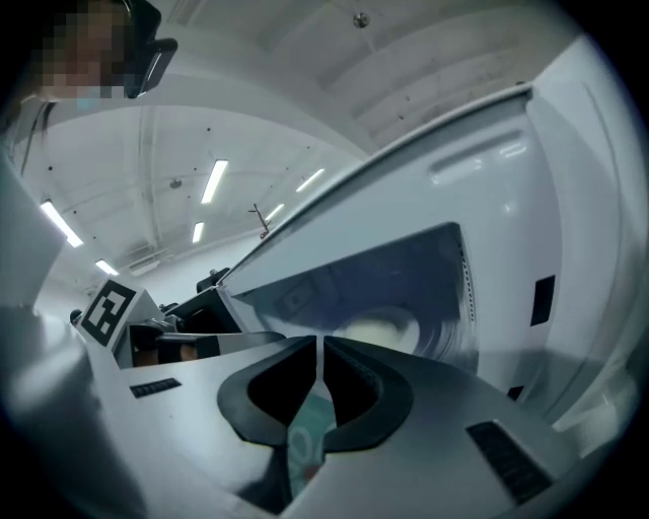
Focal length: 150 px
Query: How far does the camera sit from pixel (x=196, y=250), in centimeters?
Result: 420.1
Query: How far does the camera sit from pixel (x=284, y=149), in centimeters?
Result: 324.2
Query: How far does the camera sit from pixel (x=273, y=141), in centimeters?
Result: 281.4
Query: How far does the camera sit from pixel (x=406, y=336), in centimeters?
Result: 18.0
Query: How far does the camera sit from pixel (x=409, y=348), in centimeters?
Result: 16.2
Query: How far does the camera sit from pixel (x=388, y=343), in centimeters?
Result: 18.0
